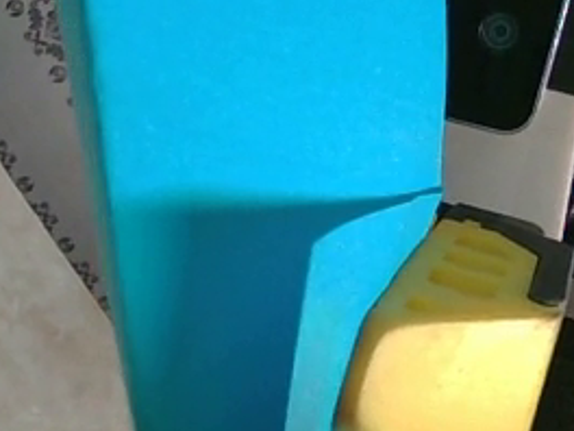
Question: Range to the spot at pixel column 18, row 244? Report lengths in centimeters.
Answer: 61.0 cm

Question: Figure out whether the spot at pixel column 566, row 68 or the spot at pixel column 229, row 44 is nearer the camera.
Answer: The spot at pixel column 229, row 44

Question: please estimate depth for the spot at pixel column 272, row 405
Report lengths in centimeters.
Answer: 7.2 cm

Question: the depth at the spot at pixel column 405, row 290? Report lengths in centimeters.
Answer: 12.5 cm

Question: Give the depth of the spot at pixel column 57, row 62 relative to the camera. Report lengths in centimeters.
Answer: 68.3 cm

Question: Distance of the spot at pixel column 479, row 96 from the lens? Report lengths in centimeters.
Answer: 18.2 cm

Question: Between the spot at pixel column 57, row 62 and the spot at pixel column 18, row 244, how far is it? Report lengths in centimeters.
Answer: 15.9 cm

